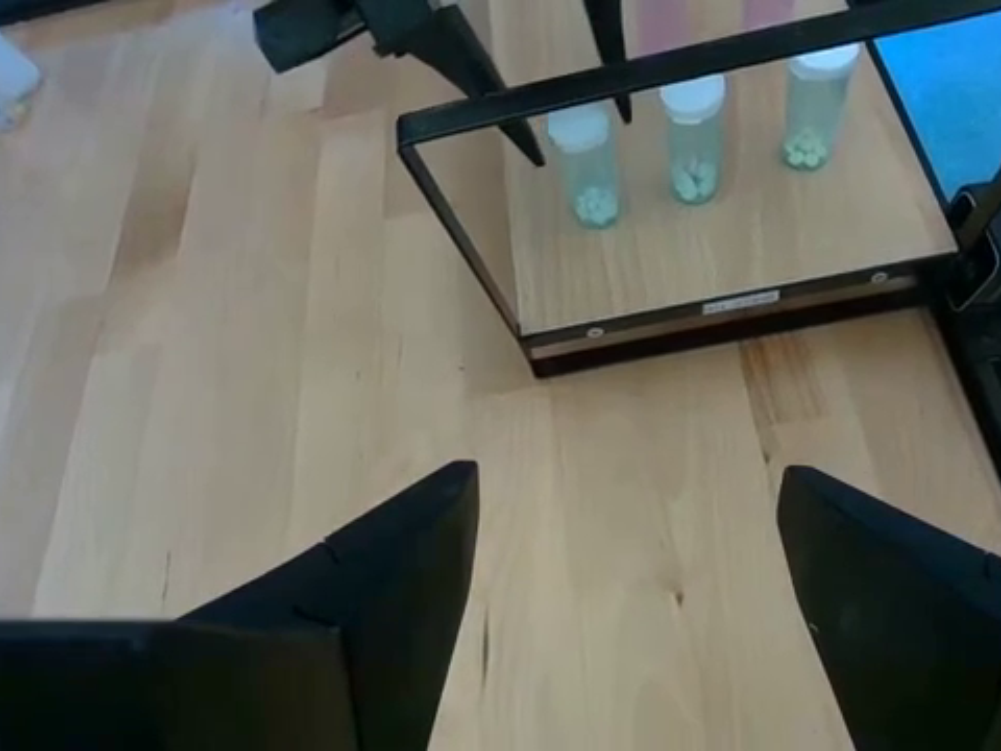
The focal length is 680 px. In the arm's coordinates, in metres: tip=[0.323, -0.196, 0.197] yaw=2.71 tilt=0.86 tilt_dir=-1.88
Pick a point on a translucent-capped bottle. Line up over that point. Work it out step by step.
Translucent-capped bottle: pixel (693, 97)
Spot straight below the gripper: (665, 656)
Offset right in the image ≈ 0.027 m
Offset up in the image ≈ 0.196 m
Image right, in the arm's axes = (cos(yaw), sin(yaw)) = (cos(2.71), sin(2.71)) = (-0.908, 0.418)
Image up, in the arm's axes = (-sin(yaw), cos(yaw)) = (-0.418, -0.908)
Move = offset right · image right + offset up · image up = 0.027 · (-0.908, 0.418) + 0.196 · (-0.418, -0.908) = (-0.106, -0.167) m
Goal = tip + move = (0.323, -0.196) + (-0.106, -0.167) = (0.217, -0.363) m
Length of the move = √((-0.106)² + (-0.167)²) = 0.198 m
Lined up to begin with (within 0.02 m)? 0.198 ≥ 0.02, so no
